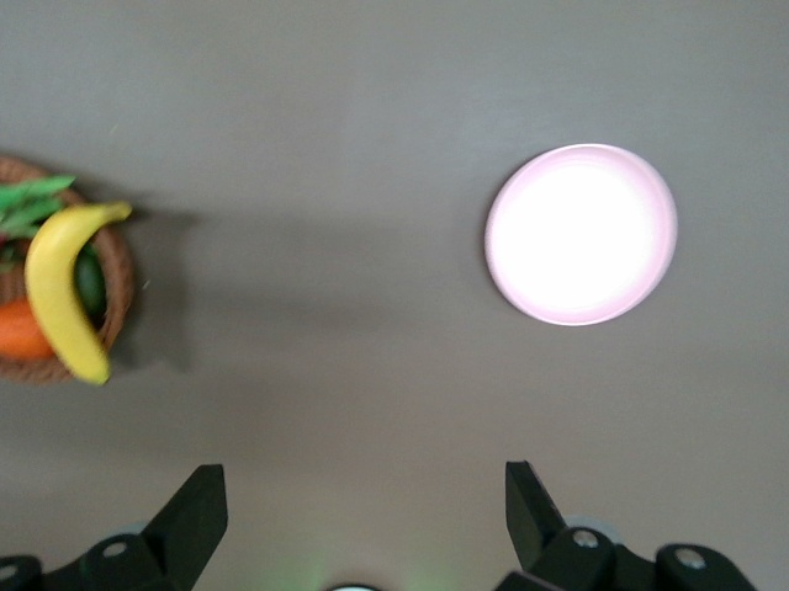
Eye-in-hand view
Q: If you stood in front of the camera looking at it, would the pink plate seen at (x=582, y=230) be on your right?
A: no
Q: Is the claim 'the banana seen at (x=56, y=246) is not on the right side of the photo' correct?
A: yes
